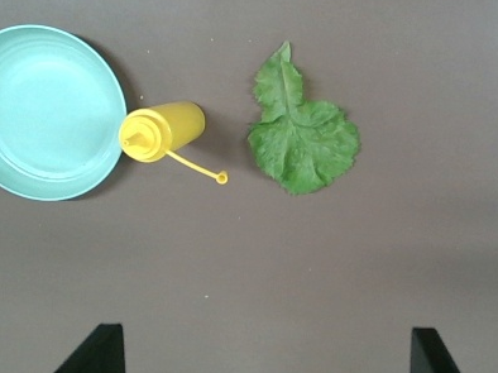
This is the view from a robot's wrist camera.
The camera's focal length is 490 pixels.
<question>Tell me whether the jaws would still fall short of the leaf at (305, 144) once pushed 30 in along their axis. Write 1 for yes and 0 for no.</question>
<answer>0</answer>
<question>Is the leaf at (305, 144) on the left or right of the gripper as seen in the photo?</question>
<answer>My answer: right.</answer>
